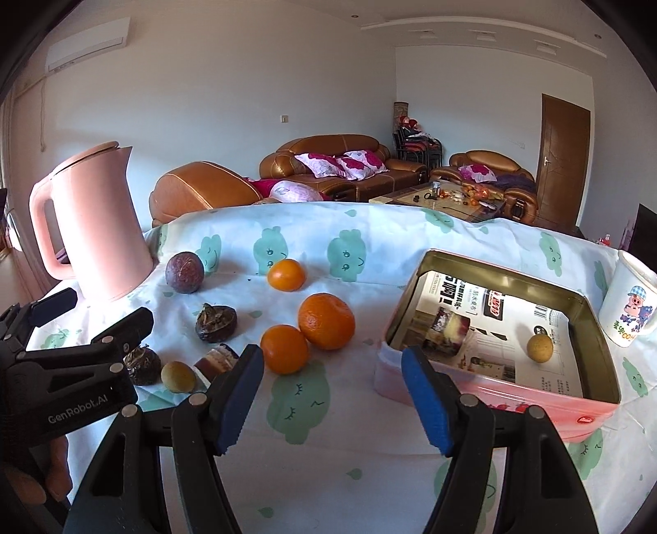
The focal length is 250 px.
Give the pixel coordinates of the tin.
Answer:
[591,394]

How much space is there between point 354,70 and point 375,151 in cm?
136.6

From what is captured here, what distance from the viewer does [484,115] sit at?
280.9 centimetres

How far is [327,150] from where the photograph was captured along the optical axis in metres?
2.62

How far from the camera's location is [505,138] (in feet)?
9.12

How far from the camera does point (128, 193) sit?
26.2 centimetres

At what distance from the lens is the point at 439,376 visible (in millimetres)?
84

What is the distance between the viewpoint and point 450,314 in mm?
181

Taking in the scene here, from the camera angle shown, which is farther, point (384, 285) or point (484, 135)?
point (484, 135)

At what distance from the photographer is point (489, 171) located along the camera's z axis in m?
2.71

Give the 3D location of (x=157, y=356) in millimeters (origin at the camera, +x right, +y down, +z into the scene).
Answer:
(-153, 65, 176)

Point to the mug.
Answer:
[630, 306]

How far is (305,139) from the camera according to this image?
97.86 inches

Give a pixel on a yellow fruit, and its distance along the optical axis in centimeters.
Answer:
[539, 348], 15.6 centimeters

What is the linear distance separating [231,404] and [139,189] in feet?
7.74

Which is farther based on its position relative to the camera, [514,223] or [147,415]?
[514,223]

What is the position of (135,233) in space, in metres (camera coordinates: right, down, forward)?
(-0.291, -0.074, 0.285)

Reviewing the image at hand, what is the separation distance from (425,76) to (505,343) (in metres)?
4.85

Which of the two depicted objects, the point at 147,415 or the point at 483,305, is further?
the point at 483,305

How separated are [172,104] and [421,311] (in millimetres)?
2478

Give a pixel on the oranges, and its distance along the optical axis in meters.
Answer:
(326,321), 0.183 meters
